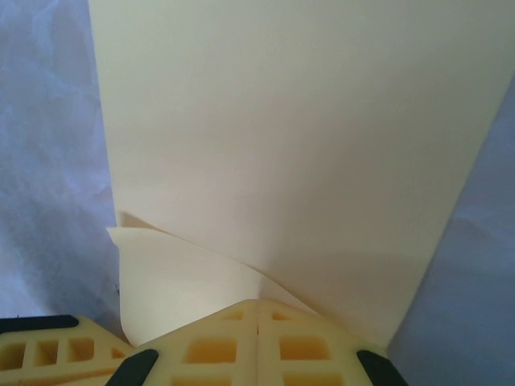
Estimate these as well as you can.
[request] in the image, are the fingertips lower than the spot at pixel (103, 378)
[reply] no
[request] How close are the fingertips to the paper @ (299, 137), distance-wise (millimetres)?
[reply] 54 millimetres
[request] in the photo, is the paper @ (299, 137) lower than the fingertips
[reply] no
